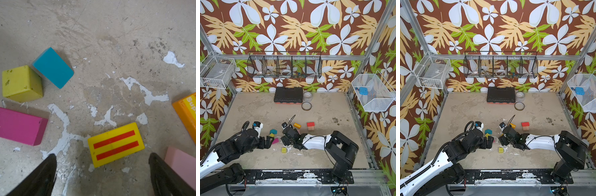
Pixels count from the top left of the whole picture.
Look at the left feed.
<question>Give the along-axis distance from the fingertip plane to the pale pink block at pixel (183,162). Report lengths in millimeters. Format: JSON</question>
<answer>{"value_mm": 12}</answer>
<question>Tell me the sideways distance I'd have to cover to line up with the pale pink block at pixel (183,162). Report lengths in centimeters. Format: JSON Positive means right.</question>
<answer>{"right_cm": 8.7}</answer>
